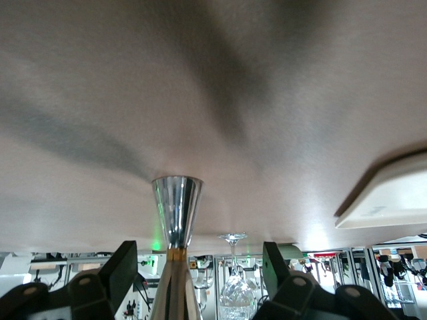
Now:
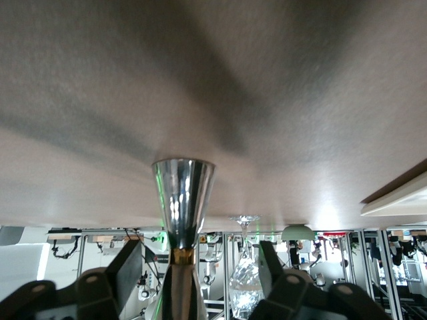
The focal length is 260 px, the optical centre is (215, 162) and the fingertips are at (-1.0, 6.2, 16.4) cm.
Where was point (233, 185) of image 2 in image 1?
[220, 198]
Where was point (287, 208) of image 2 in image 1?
[272, 224]
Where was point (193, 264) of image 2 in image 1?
[186, 264]
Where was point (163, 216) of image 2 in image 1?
[161, 223]
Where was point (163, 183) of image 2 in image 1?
[161, 196]
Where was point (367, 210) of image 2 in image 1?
[340, 221]
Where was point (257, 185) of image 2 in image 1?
[243, 198]
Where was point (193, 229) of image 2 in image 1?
[186, 233]
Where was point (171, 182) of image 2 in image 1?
[168, 195]
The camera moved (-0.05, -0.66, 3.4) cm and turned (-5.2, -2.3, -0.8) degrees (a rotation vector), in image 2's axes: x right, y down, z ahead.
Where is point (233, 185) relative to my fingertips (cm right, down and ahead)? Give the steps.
In image 1: (220, 198)
Lens distortion: small, but the point shifts too little to triangulate reliably
Depth by eye ≈ 21.6 cm
Right of the camera = (x - centre x) · depth / focal length = (233 - 215) · 21.6 / 260 = 1.5 cm
Down from the camera = (y - centre y) · depth / focal length = (185 - 162) · 21.6 / 260 = 1.9 cm
From the fingertips = (right, down, depth) - fingertips = (1.5, 1.9, 21.6) - (-1.0, 6.2, 16.4) = (2.5, -4.3, 5.2) cm
Between the fingers? no
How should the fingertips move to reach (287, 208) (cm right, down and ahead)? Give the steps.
In image 1: (272, 224)
Lens distortion: small
Corrected for the turn = (272, 224) rotated by (5.2, 2.3, 0.8) degrees = (281, 201)
Shift in y = 201 - 208 = -7 px, too small to triangulate
Depth by eye ≈ 39.3 cm
Right of the camera = (x - centre x) · depth / focal length = (287 - 215) · 39.3 / 260 = 10.9 cm
Down from the camera = (y - centre y) · depth / focal length = (208 - 162) · 39.3 / 260 = 7.0 cm
From the fingertips = (right, down, depth) - fingertips = (10.9, 7.0, 39.3) - (-1.0, 6.2, 16.4) = (11.9, 0.8, 22.9) cm
Between the fingers? no
